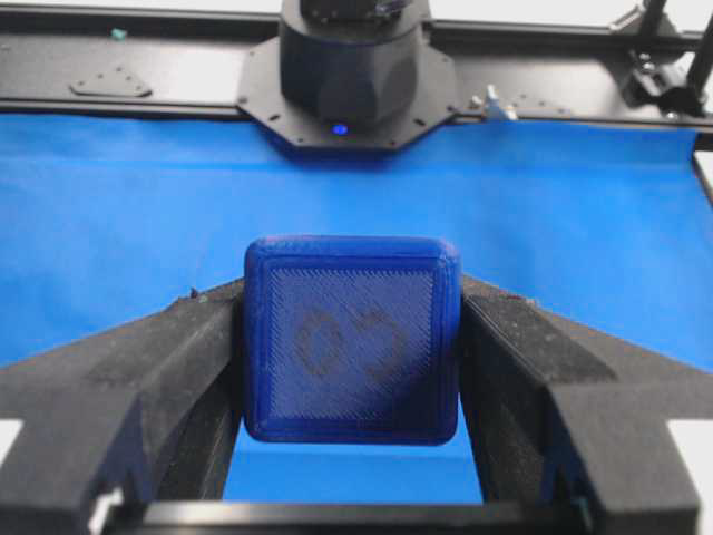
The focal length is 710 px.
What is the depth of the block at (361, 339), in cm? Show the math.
Physical span ≈ 3.9 cm
Edge pixels: (244, 338), (456, 341)
Span in pixels = √((456 − 244)² + (341 − 338)²) = 212 px
Depth = focal length × physical span / span in pixels = 710 × 3.9 / 212 = 13.1 cm
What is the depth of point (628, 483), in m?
0.09
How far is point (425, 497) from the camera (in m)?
0.42
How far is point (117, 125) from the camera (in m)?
0.63
